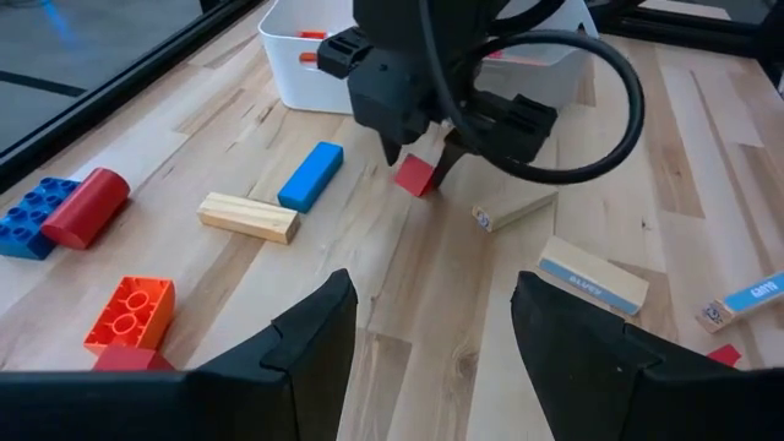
Question: To move the tan bar at x=515, y=210 onto the spot of the blue bar at x=310, y=175 by the shortest path, which way does it go in the image, right or left?
a: right b: left
Answer: b: left

Question: Would the blue bar at x=310, y=175 have to shift right in the image to move horizontally toward the tan bar at x=515, y=210?
a: no b: yes
Answer: b: yes

